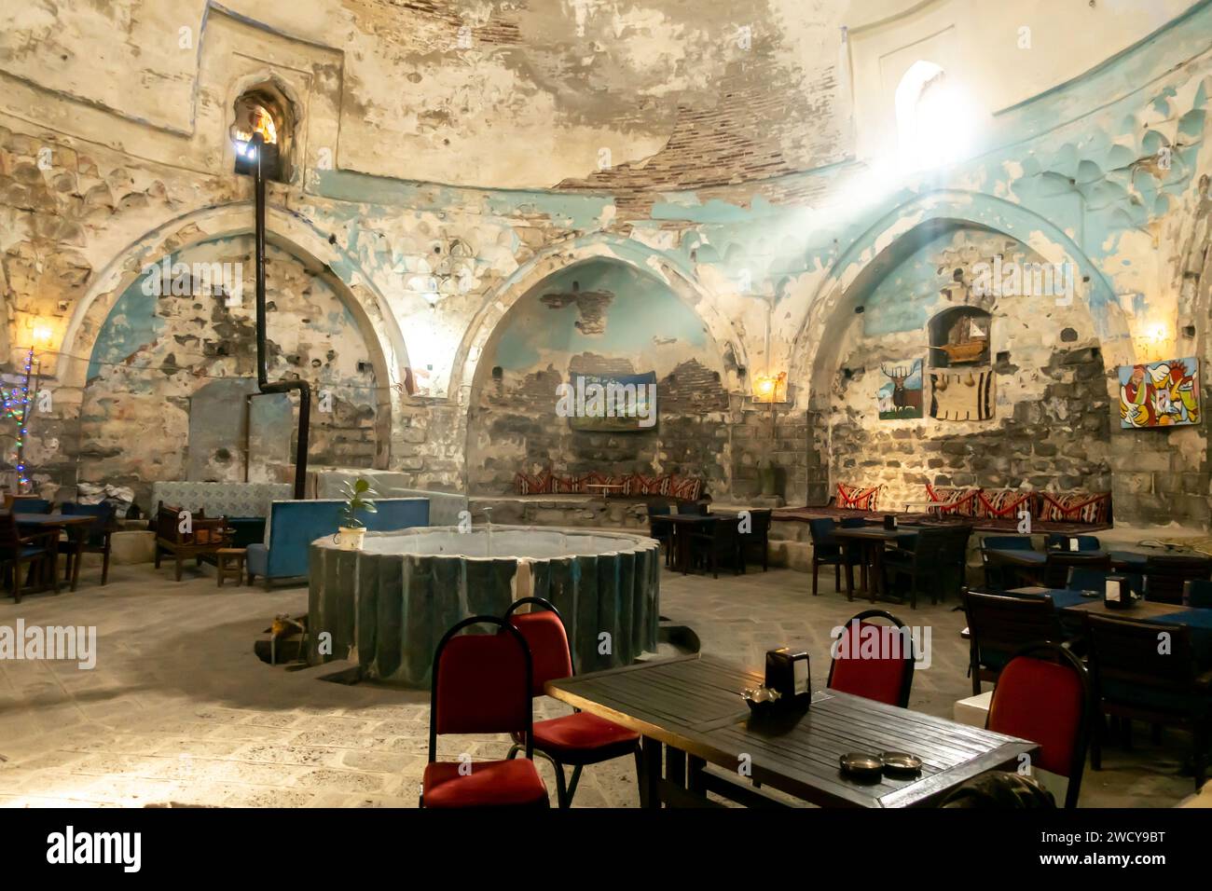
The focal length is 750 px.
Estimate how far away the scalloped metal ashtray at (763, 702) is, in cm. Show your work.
Opposite edges: (742, 697), (780, 697)
Physical span ≈ 12.1 cm
Span in pixels = 780 - 742 = 38 px
Depth = focal length · physical span / span in pixels = 750 · 12.1 / 38 = 238.8 cm
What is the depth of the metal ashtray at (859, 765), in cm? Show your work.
Opposite edges: (839, 766), (884, 768)
Physical span ≈ 11.4 cm
Span in pixels = √((884 - 839)² + (768 - 766)²) = 45 px
Depth = focal length · physical span / span in pixels = 750 · 11.4 / 45 = 190.0 cm
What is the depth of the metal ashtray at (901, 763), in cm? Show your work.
Opposite edges: (881, 762), (921, 764)
Physical span ≈ 10.5 cm
Span in pixels = √((921 - 881)² + (764 - 762)²) = 40 px
Depth = focal length · physical span / span in pixels = 750 · 10.5 / 40 = 196.9 cm
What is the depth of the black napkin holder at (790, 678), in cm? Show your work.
Opposite edges: (788, 649), (788, 708)
Physical span ≈ 19.7 cm
Span in pixels = 708 - 649 = 59 px
Depth = focal length · physical span / span in pixels = 750 · 19.7 / 59 = 250.4 cm
